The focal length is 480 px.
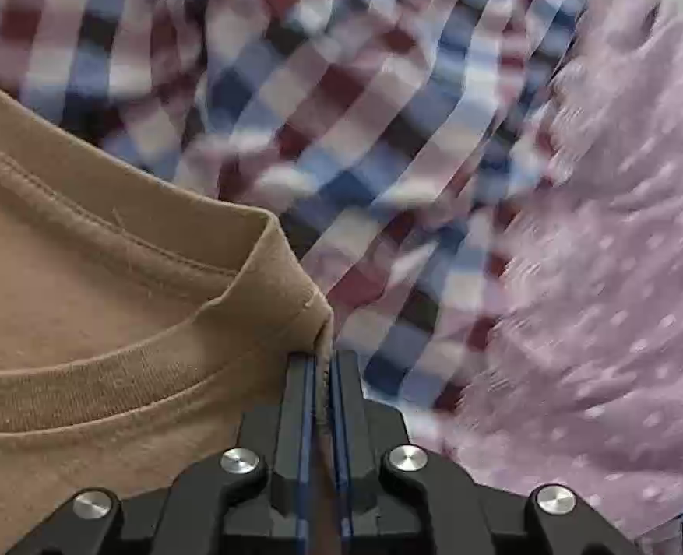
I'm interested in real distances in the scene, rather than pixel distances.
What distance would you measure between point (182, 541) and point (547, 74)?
402 mm

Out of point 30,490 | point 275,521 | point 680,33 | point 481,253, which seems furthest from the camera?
point 680,33

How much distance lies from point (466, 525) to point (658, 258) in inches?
12.65

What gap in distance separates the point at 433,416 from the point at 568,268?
0.457ft

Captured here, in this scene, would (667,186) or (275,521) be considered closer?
(275,521)

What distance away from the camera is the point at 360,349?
0.267 meters

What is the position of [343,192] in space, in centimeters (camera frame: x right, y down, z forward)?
(0.1, -4.6, 25.7)

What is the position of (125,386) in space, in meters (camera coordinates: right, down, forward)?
(-0.061, 0.032, 0.125)

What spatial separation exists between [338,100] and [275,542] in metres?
0.238

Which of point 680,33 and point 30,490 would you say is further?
point 680,33

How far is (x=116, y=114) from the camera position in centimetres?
23.1

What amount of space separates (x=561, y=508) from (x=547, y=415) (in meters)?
0.247

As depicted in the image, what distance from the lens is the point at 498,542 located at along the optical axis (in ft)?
0.222

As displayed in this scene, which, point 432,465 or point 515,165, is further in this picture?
point 515,165

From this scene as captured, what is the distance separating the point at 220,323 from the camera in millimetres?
129

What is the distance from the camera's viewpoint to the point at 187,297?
0.139 m

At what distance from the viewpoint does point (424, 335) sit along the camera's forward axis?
0.882 ft

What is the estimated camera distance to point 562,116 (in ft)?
1.105

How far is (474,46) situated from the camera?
13.10 inches

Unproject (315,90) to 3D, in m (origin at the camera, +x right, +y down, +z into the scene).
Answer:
(-0.014, -0.105, 0.256)

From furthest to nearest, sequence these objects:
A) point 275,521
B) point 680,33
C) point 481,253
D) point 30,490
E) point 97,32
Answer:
point 680,33, point 481,253, point 97,32, point 30,490, point 275,521

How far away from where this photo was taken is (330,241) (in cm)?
25.6

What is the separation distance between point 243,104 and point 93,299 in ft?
0.507
